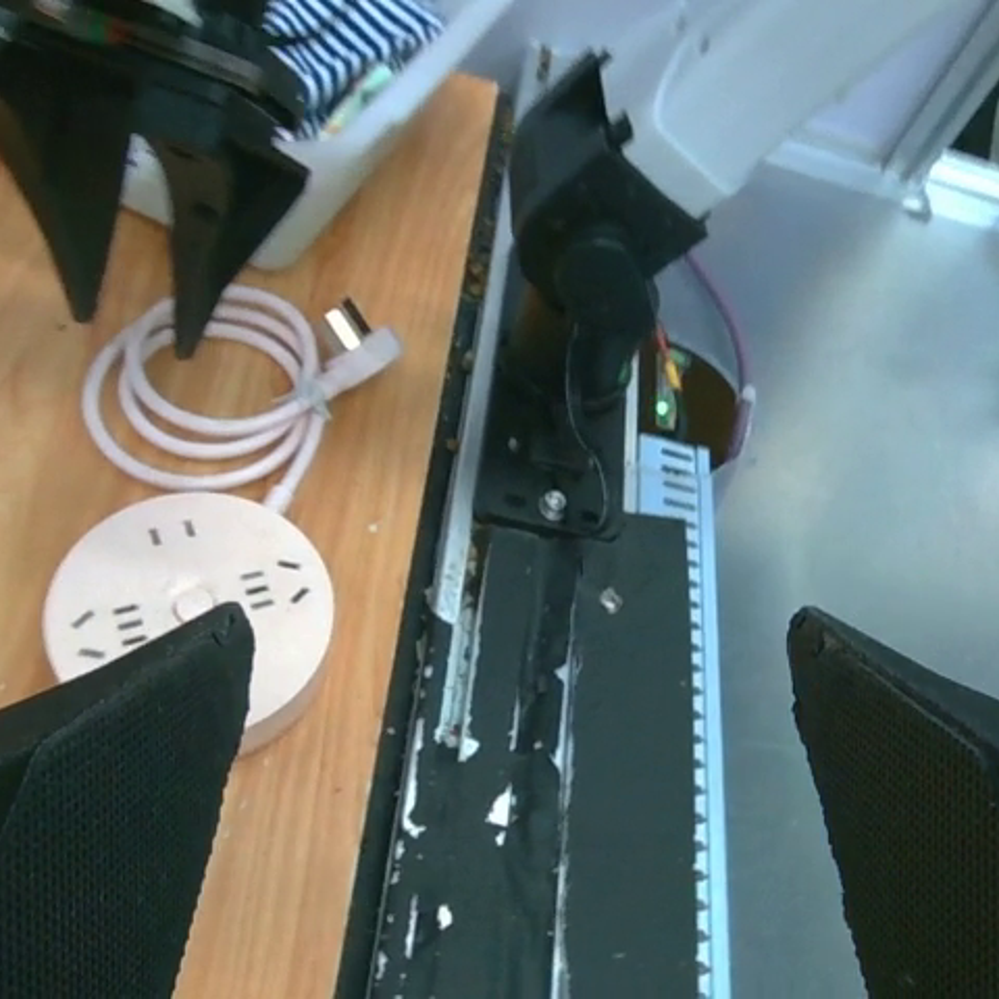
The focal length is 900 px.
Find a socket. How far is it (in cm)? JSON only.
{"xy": [188, 552], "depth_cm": 33.7}
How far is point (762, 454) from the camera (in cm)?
47.9
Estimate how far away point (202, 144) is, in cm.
22.2
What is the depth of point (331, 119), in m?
0.432
